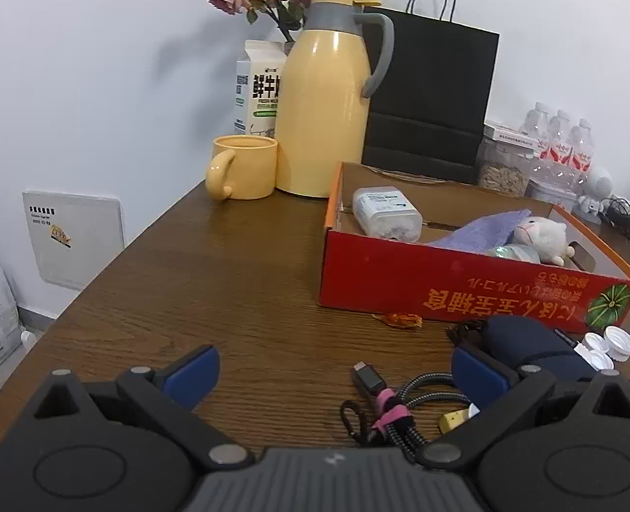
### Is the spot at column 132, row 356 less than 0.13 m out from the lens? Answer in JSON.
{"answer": false}

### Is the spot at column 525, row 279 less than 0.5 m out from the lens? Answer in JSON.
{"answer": true}

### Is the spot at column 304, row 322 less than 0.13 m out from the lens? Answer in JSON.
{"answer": false}

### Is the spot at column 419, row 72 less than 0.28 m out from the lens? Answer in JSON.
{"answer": false}

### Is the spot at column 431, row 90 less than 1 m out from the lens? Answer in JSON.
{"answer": true}

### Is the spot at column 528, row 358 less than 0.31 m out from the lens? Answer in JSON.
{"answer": true}

